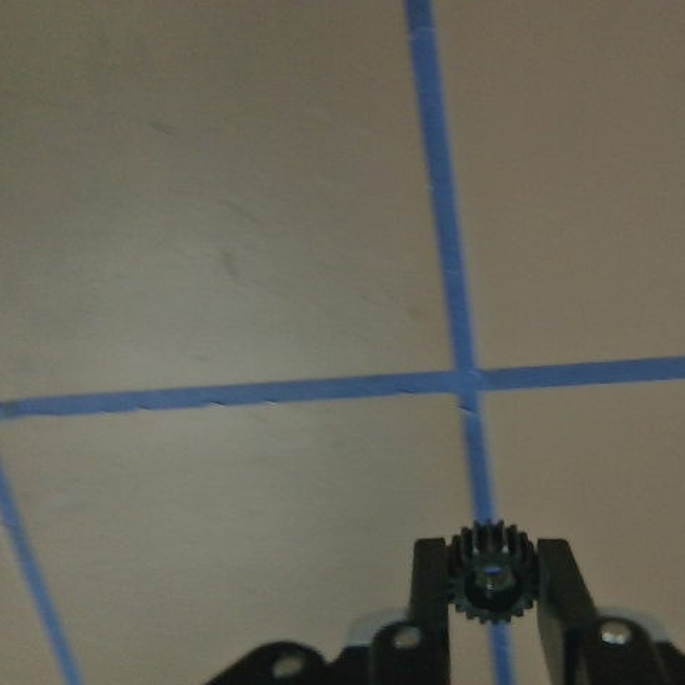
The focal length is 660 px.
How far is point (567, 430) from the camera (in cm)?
28.8
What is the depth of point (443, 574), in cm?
14.0
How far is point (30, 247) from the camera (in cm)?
28.6
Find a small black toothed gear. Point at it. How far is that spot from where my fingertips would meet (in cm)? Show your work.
Where the fingertips would meet: pixel (491, 581), depth ≈ 16.0 cm
Small black toothed gear: pixel (491, 555), depth ≈ 15.2 cm
Ahead = object depth − fingertip depth = 15.2 − 16.0 = -0.8 cm
Right of the fingertips ≈ -0.1 cm
Down from the fingertips ≈ -0.9 cm
Distance = √(ahead² + right² + down²) = √((-0.8)² + (-0.1)² + (-0.9)²) = 1.2 cm
